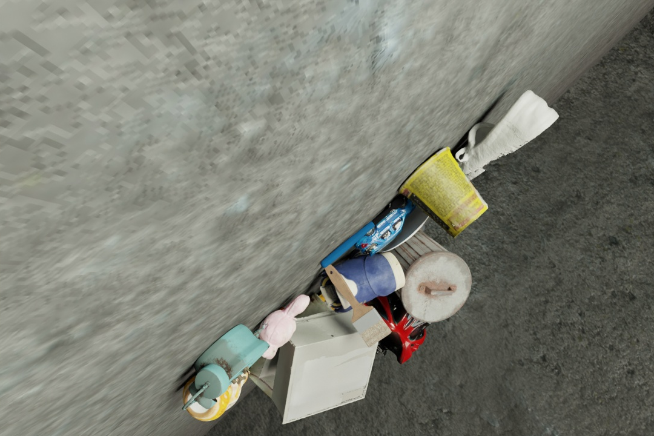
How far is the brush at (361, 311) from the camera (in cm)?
84.2
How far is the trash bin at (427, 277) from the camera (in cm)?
102.1
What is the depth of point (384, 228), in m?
0.863
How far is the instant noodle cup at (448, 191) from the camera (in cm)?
81.2
